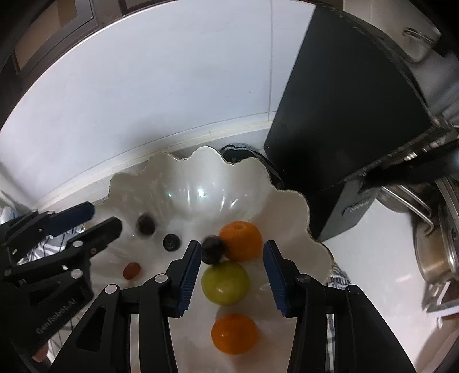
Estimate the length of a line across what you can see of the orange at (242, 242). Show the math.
Physical size: about 4.3 cm
Endpoints: (235, 221), (248, 260)
Apparent size = sqrt((248 - 235)^2 + (260 - 221)^2) = 41 px
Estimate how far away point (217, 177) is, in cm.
20.5
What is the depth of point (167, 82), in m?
0.170
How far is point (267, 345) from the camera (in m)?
0.123
